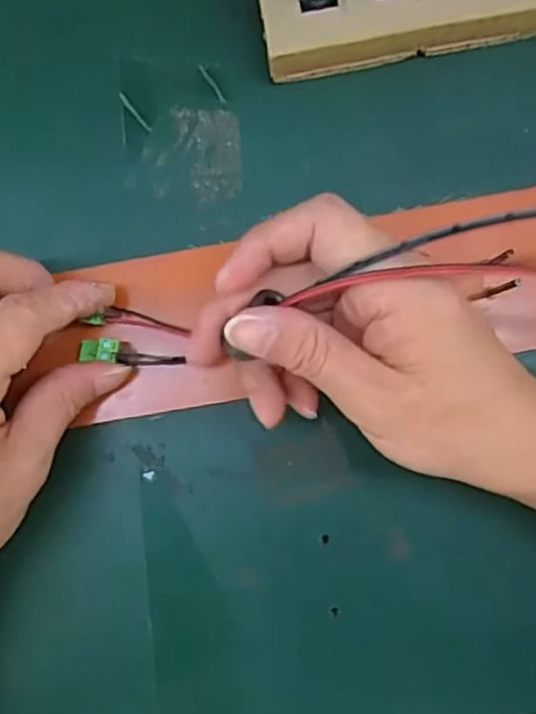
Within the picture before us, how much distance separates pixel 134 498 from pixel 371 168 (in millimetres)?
193

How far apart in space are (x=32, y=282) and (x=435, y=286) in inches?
6.24

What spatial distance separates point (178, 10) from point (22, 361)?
0.187 metres

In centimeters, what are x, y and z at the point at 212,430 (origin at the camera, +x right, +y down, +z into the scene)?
(-2.7, 3.5, 31.9)

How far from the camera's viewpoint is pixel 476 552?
29.9 cm

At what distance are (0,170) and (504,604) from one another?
0.990ft

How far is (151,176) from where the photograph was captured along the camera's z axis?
324 millimetres

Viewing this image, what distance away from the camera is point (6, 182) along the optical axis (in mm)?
322

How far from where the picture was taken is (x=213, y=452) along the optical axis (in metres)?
0.319

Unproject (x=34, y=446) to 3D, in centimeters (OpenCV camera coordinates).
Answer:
(-9.3, 3.6, 26.5)

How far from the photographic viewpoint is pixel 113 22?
0.328 m

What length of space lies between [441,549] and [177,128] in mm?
230

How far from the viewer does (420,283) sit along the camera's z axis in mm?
234

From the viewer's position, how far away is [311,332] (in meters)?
0.246

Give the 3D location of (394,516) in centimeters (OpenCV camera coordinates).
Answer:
(5.9, 7.4, 31.3)

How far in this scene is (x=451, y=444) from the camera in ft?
0.817

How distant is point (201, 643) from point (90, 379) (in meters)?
0.139

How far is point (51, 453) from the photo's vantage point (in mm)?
273
